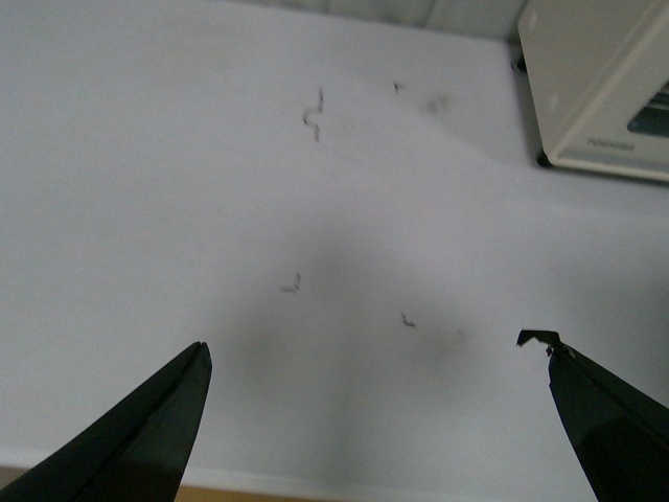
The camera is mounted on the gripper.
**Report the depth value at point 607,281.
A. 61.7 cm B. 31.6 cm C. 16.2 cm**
B

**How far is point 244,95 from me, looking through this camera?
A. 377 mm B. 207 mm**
A

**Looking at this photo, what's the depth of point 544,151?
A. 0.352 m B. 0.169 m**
A

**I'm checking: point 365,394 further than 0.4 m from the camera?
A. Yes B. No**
B

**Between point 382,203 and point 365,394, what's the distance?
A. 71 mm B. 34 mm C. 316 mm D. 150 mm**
D

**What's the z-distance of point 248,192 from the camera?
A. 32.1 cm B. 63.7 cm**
A

